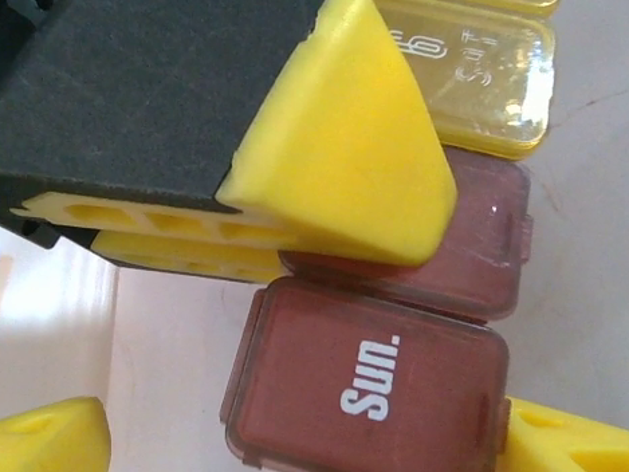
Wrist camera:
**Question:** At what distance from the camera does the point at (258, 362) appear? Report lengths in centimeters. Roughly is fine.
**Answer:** About 8cm.

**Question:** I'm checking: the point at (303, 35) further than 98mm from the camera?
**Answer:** No.

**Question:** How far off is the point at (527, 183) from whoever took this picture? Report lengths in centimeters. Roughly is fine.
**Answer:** About 9cm.

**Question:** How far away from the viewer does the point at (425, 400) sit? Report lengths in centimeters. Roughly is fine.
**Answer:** About 8cm.

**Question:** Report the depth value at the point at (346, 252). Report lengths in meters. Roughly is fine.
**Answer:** About 0.08m.

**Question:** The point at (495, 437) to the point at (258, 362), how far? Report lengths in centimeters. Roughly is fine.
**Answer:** About 4cm.

